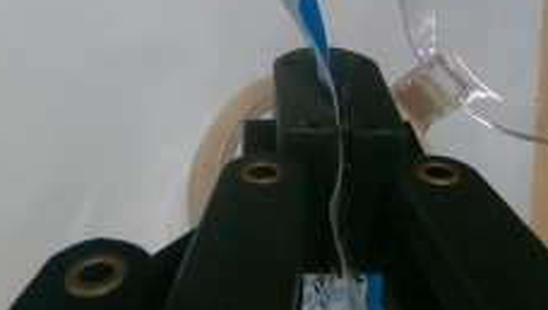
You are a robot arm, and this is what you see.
How far is the surface at (344, 25) from me, looking through this camera? Tell me briefly.
29.1 cm from the camera.
I need the depth offset of the surface at (462, 138) relative to the surface at (368, 157), please. Answer in a sentence.
The surface at (462, 138) sits 20.0 cm further back.
I want the one farther from the camera, the surface at (111, 229) or the surface at (383, 123). Answer in a sentence.
The surface at (111, 229) is farther.
Looking at this photo, what's the depth of the surface at (157, 34)? Answer in a sentence.
I'd estimate 25.8 cm.
Where along the depth axis is the surface at (155, 42), counting from the camera? Tell me briefly.
Close to 25.7 cm.
